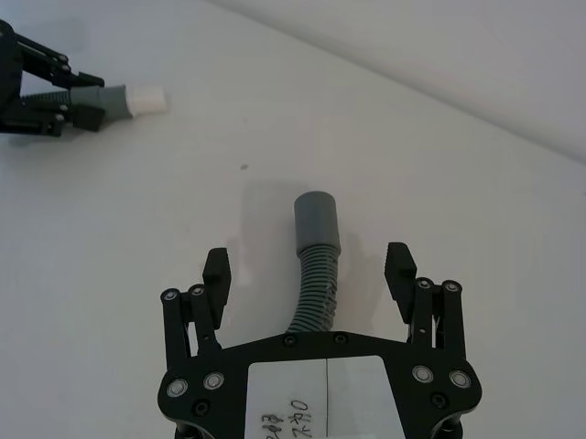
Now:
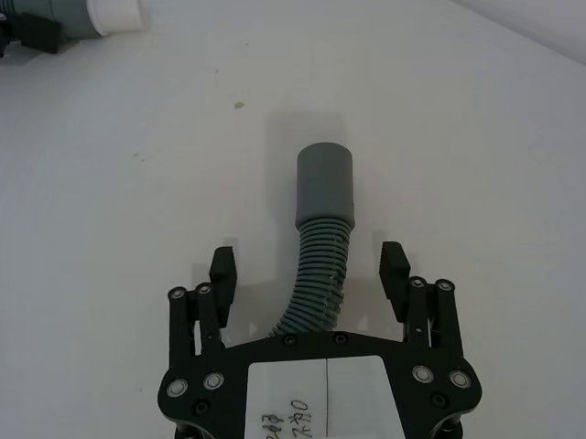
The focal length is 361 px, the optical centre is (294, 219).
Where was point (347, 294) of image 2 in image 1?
[338, 305]
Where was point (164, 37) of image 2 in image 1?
[182, 117]
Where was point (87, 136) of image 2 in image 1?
[124, 194]
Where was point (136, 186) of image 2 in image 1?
[167, 231]
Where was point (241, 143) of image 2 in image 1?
[247, 196]
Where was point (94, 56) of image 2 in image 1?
[127, 132]
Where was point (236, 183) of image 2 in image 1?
[246, 227]
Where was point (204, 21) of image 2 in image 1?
[213, 105]
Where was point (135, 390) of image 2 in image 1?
hidden
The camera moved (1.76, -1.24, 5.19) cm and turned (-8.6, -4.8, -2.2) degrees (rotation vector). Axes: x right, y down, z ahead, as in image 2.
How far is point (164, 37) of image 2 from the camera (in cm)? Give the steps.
Same point in image 1: (182, 117)
Lens distortion: small
With the camera's turn undone = (182, 117) rotated by (8.6, 4.8, 2.2) degrees = (214, 55)
Parallax in x = 214 - 164 = 50 px
Pixels from centre = 214 - 294 = -80 px
Depth = (focal length * move right - pixels from centre * move ahead) / parallax = (361 * 1.76 - (-80) * 5.19) / 50 = (635.36 - (-415.2)) / 50 = 1050.56 / 50 = 21.0 cm
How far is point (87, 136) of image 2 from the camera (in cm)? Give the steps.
Same point in image 1: (124, 194)
Lens distortion: small
With the camera's turn undone = (124, 194) rotated by (8.6, 4.8, 2.2) degrees = (158, 134)
Parallax in x = 158 - 87 = 71 px
Pixels from centre = 158 - 294 = -136 px
Depth = (focal length * move right - pixels from centre * move ahead) / parallax = (361 * 1.76 - (-136) * 5.19) / 71 = (635.36 - (-705.84)) / 71 = 1341.2 / 71 = 18.9 cm
